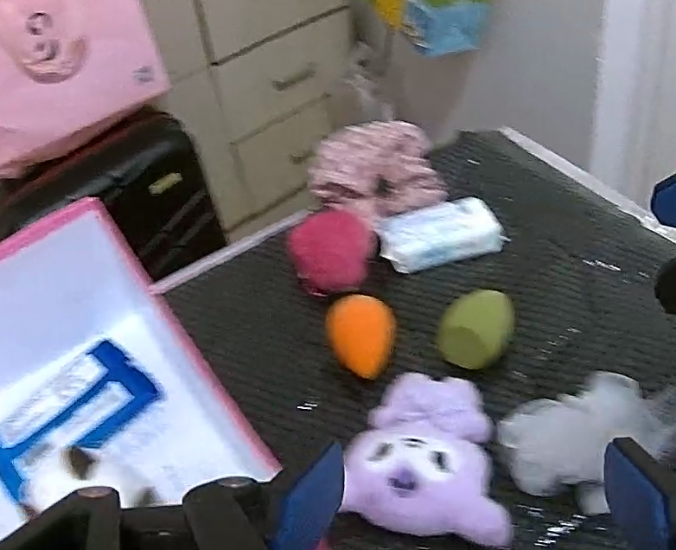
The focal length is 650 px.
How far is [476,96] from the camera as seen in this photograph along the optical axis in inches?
45.83

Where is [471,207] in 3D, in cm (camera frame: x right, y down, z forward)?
(10.2, -5.2, 48.9)

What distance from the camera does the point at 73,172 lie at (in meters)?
0.96

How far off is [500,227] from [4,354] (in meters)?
0.40

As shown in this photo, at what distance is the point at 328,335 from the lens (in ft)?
1.48

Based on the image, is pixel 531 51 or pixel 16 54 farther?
pixel 531 51

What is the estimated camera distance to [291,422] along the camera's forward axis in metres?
0.40

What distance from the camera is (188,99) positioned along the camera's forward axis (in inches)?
48.31

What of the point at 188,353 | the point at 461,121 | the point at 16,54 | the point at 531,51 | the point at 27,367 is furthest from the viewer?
the point at 461,121

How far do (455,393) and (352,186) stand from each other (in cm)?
18.4

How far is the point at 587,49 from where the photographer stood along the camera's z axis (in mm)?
875

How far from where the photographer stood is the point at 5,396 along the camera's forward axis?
44.4cm

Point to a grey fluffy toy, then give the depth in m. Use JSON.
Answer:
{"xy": [580, 436], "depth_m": 0.312}

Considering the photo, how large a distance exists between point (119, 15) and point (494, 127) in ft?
2.29

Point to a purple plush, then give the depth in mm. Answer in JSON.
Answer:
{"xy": [424, 470], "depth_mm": 318}

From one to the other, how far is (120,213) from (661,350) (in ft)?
2.72

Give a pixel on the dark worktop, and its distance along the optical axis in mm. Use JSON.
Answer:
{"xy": [632, 284], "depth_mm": 435}

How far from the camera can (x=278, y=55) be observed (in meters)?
1.30

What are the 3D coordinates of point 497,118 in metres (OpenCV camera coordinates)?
(0.286, -0.292, 1.143)

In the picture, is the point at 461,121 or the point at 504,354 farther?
the point at 461,121
